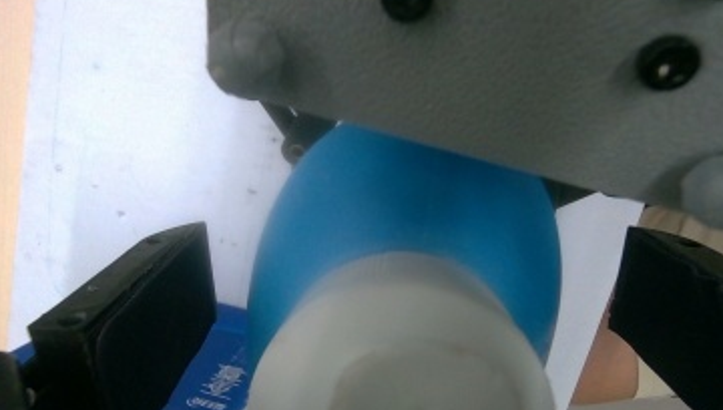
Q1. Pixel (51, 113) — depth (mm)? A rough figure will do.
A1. Maybe 367 mm.

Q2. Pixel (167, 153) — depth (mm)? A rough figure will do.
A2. Maybe 363 mm.

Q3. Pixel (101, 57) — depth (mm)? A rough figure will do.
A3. Maybe 357 mm.

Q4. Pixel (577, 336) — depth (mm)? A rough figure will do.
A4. Maybe 361 mm.

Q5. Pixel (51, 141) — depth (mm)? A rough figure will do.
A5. Maybe 370 mm.

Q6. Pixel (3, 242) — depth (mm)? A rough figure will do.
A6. Maybe 386 mm.

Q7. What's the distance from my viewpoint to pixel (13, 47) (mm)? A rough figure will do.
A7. It's 362 mm away.

